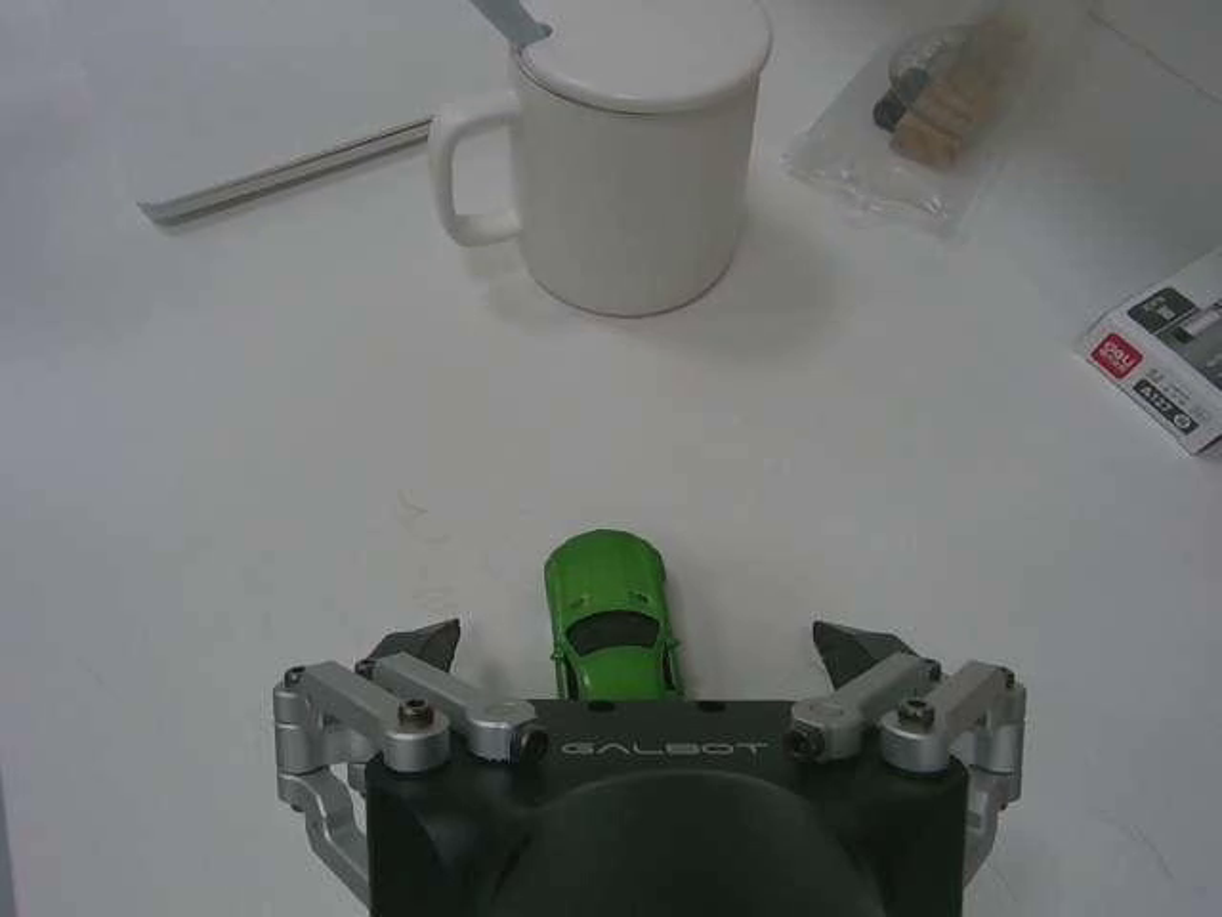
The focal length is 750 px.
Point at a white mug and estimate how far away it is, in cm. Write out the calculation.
Position in the image: (631, 163)
Endpoints: (430, 157), (747, 157)
Span in the image = 747 - 430 = 317 px
Physical span ~ 10.8 cm
Distance = focal length * physical span / span in the image = 750 * 10.8 / 317 = 25.6 cm
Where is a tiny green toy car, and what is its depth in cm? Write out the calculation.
Position in the image: (604, 577)
Endpoints: (553, 622), (666, 610)
Span in the image = sqrt((666 - 553)**2 + (622 - 610)**2) = 114 px
Physical span ~ 3.4 cm
Distance = focal length * physical span / span in the image = 750 * 3.4 / 114 = 22.4 cm
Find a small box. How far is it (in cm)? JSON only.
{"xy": [1156, 344], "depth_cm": 26.8}
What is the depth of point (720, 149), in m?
0.25
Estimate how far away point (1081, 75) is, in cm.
37.9
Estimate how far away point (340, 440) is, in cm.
26.9
